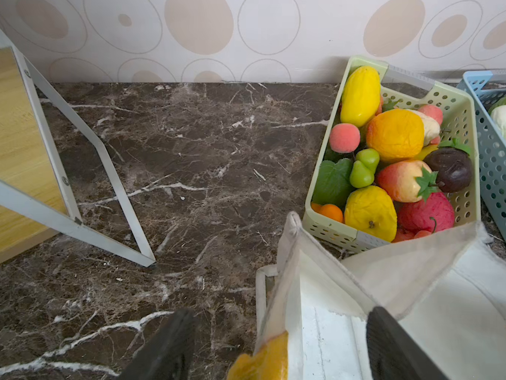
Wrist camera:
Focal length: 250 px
The dark eggplant is positioned to the gripper's right.
The dark eggplant lies ahead of the gripper tips, along the gripper axis, by 24.2 cm.
